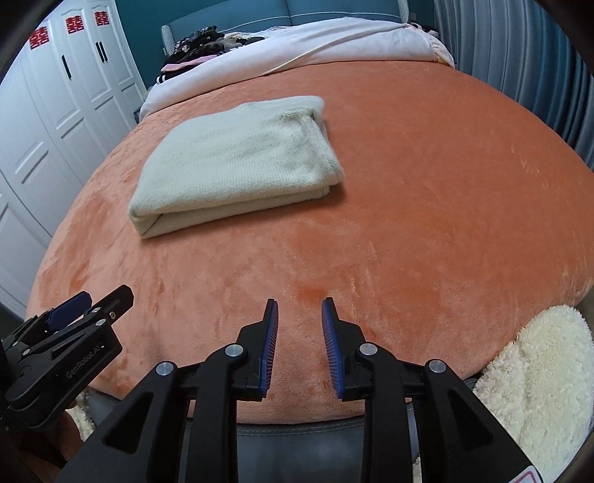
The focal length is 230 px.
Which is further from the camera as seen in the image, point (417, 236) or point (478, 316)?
point (417, 236)

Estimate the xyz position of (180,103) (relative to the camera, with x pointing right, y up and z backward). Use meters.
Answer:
(-0.508, 0.632, -0.743)

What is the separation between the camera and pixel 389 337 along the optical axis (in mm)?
140

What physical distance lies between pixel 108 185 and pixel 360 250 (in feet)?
1.854

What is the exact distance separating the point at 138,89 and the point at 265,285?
232.2 centimetres

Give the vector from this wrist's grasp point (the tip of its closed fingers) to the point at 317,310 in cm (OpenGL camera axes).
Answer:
(1.2, -0.7, -3.1)

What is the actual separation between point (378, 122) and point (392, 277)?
28.7 centimetres

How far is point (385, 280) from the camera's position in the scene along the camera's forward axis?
165mm

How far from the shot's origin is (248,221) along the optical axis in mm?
224

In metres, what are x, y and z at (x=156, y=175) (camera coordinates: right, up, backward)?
(-0.163, 0.086, -0.218)

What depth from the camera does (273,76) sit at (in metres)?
0.698

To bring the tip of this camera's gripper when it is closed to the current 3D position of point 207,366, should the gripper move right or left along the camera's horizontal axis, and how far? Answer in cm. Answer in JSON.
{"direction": "left", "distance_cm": 3.3}

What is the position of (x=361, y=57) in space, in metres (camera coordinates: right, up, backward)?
(0.296, 0.913, -0.773)

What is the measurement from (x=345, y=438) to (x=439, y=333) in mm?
96

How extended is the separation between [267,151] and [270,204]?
57 mm

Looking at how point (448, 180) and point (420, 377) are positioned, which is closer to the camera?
point (420, 377)

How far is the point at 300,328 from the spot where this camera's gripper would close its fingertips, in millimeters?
31

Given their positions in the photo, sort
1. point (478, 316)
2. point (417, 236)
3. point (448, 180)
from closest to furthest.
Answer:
point (478, 316) < point (417, 236) < point (448, 180)

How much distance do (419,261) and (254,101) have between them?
56.3 cm

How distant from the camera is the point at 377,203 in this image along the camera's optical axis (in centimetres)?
21.5

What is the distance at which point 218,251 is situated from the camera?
0.681 ft

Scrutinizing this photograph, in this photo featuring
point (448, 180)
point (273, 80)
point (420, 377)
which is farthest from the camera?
point (273, 80)

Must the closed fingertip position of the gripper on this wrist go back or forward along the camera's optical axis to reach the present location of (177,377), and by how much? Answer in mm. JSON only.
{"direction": "back", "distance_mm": 64}

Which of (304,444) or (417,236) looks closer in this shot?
(304,444)

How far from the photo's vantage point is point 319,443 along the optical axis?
0.354 feet

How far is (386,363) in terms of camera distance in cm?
7.1

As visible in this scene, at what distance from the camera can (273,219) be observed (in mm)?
221
